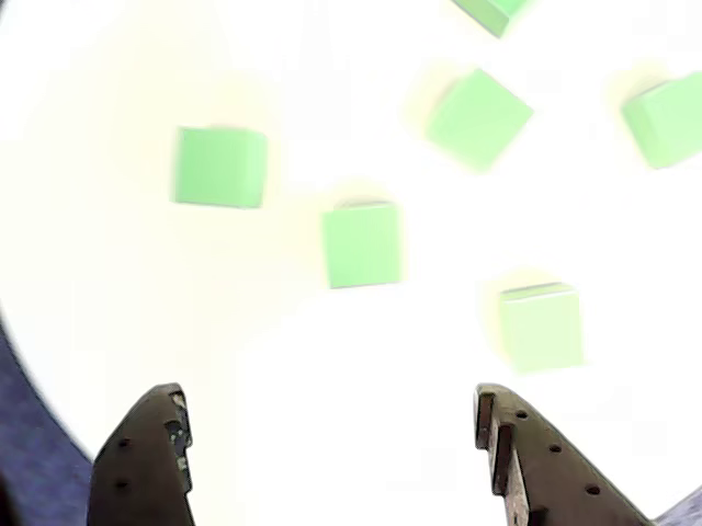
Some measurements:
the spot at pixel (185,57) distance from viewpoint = 0.187 m
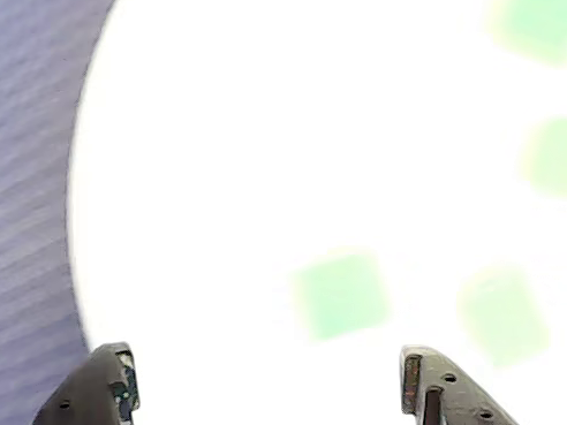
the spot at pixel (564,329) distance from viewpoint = 0.178 m
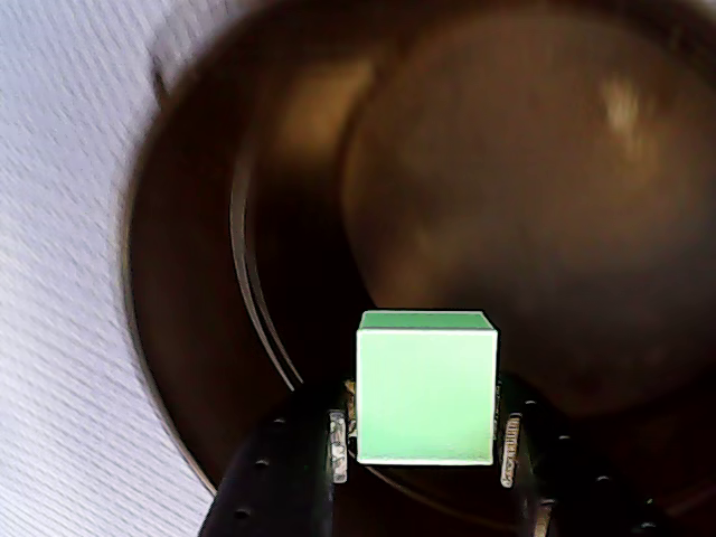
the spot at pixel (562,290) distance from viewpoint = 0.200 m
